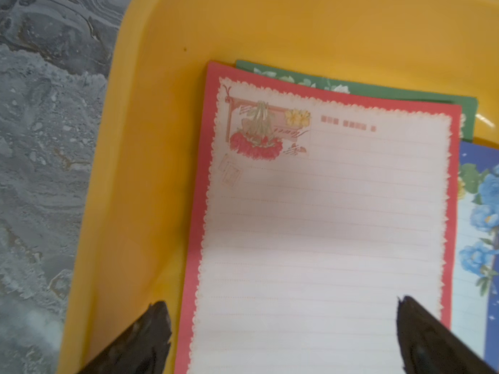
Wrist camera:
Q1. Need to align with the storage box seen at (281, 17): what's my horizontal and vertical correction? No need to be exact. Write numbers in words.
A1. left one millimetre and up ninety-eight millimetres

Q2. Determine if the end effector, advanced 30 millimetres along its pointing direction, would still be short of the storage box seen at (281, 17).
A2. yes

